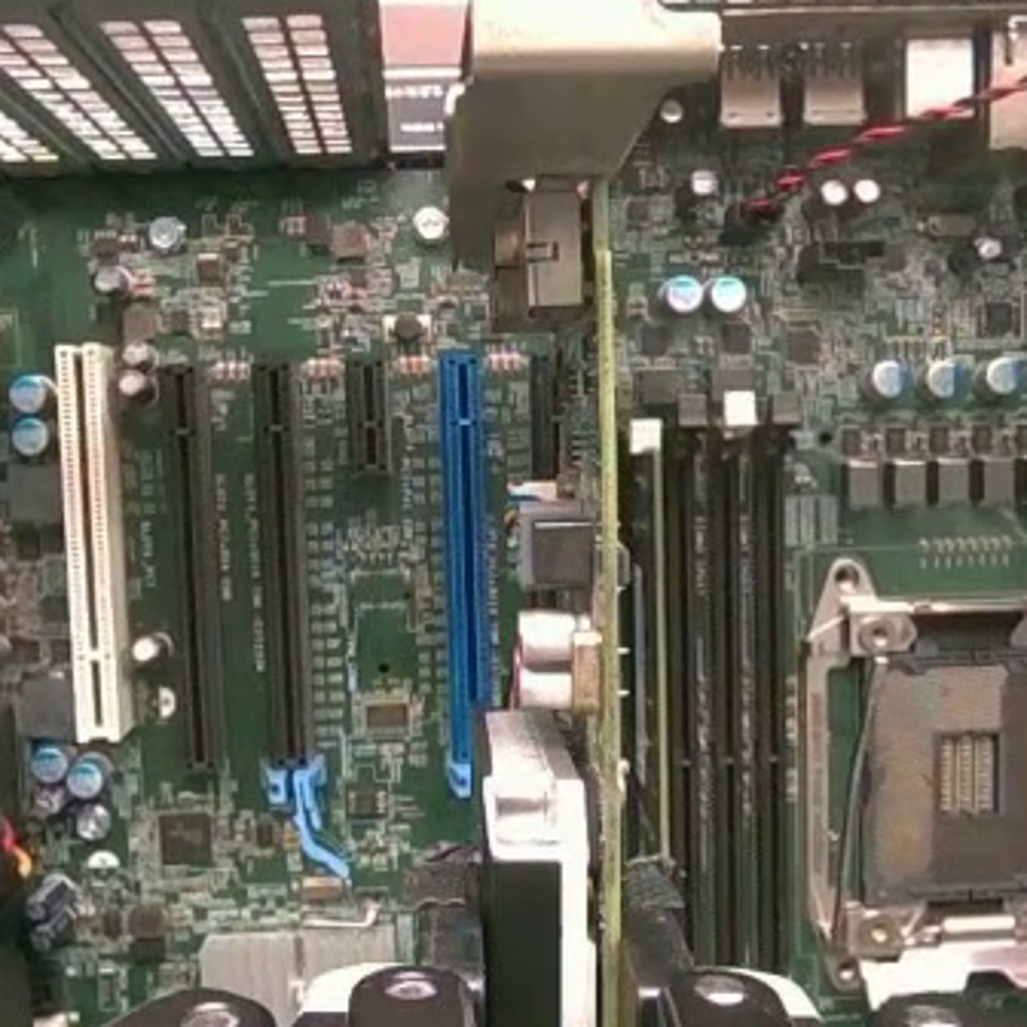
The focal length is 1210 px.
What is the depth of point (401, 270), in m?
0.270
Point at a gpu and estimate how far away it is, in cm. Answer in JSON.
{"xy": [542, 924], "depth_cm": 12.8}
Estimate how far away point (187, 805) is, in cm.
27.7
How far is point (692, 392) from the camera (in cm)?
25.6
